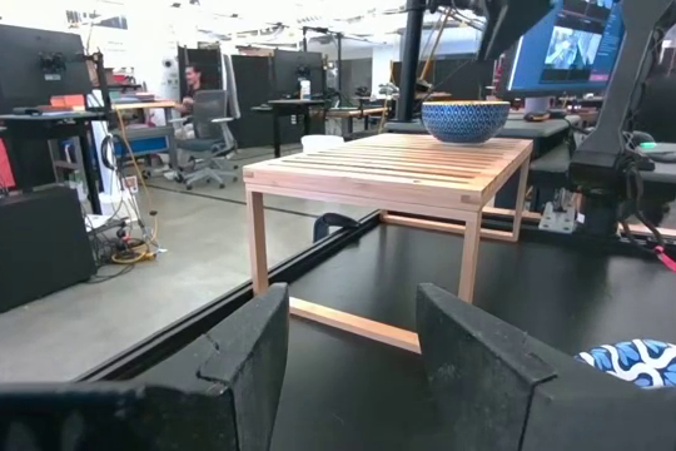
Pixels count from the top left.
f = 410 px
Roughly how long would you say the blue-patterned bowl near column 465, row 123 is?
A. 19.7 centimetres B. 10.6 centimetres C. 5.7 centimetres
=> B
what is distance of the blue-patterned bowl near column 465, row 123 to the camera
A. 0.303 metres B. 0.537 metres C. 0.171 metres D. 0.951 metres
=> B
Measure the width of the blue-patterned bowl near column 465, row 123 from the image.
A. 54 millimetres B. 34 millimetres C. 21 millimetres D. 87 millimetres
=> A
